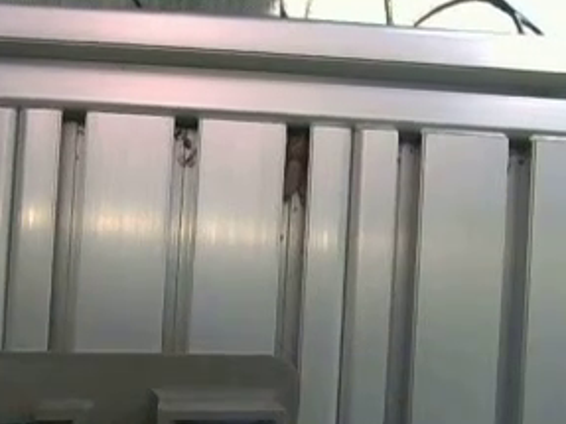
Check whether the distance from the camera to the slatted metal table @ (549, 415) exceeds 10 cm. Yes.
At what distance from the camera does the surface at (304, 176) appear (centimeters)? Close to 28.8 cm.
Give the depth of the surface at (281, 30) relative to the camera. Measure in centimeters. I'd say 28.9 cm.
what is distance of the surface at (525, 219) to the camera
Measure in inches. Roughly 11.6 in.
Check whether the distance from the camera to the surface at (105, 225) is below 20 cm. No.
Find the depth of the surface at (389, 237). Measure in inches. 11.3 in from the camera.
